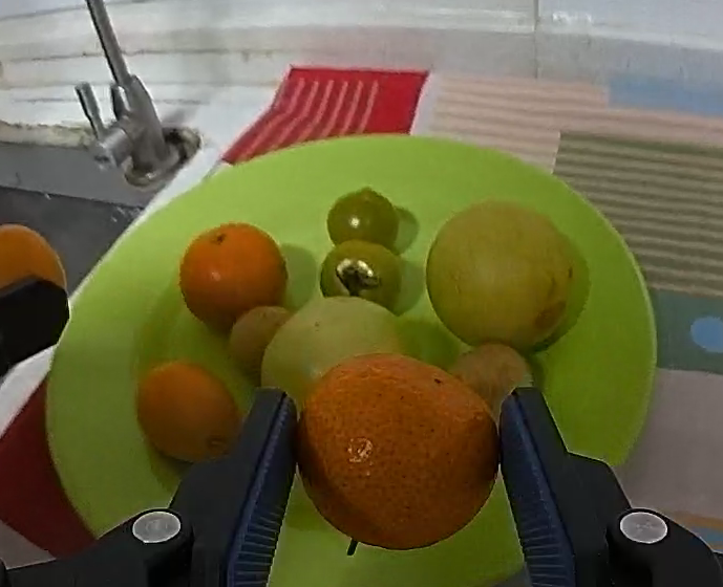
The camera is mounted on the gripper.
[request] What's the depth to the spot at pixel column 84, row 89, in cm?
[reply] 31.0 cm
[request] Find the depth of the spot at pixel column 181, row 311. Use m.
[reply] 0.251 m
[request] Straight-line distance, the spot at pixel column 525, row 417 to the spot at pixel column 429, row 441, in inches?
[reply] 0.7 in
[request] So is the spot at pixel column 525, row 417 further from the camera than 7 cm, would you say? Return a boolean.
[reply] True
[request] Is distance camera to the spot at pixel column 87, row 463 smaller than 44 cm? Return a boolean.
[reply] True
